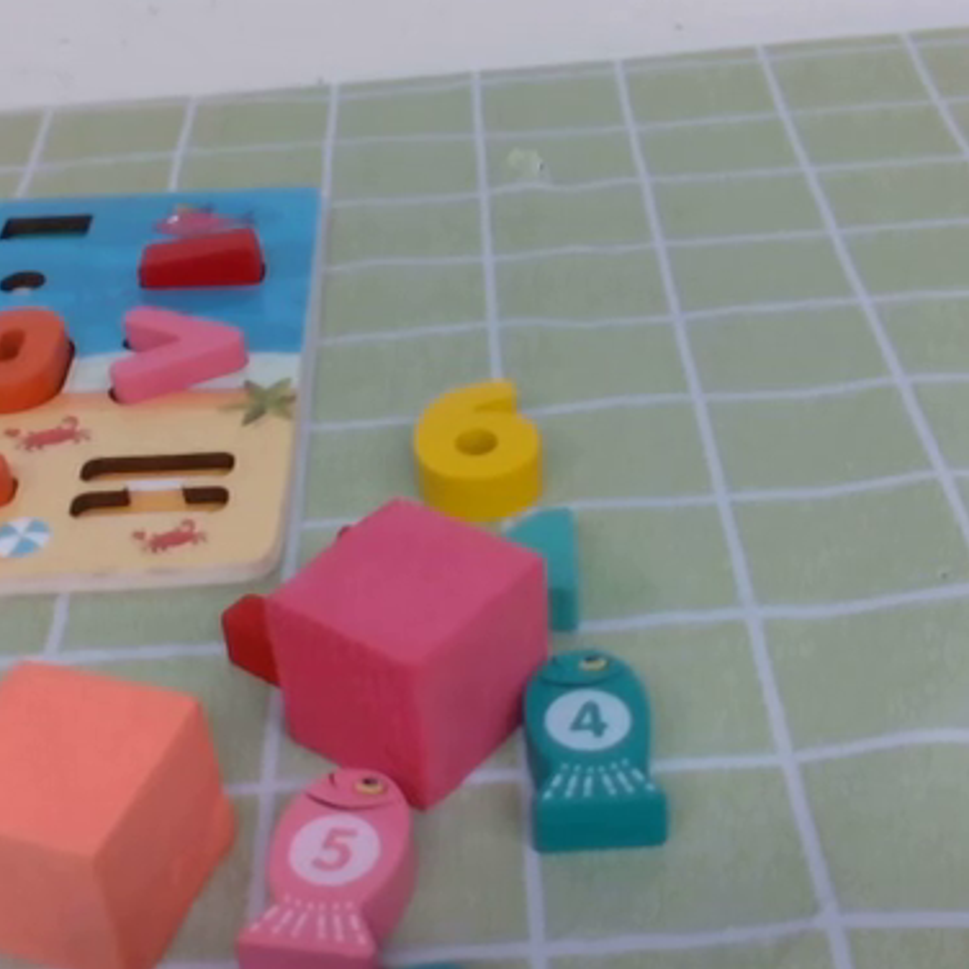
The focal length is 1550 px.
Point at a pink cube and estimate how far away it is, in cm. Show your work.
Position in the image: (409, 638)
Opposite edges: (339, 763), (466, 524)
Size in the image = √((466 − 339)² + (763 − 524)²) = 271 px
Actual size ≈ 5.1 cm
Distance = focal length × actual size / size in the image = 1550 × 5.1 / 271 = 29.2 cm
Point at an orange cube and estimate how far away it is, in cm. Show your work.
Position in the image: (73, 823)
Opposite edges: (28, 959), (109, 680)
Size in the image = √((109 − 28)² + (959 − 680)²) = 291 px
Actual size ≈ 4.9 cm
Distance = focal length × actual size / size in the image = 1550 × 4.9 / 291 = 26.1 cm
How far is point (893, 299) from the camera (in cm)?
42.2
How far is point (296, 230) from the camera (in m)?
0.46
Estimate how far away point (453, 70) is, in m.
0.56
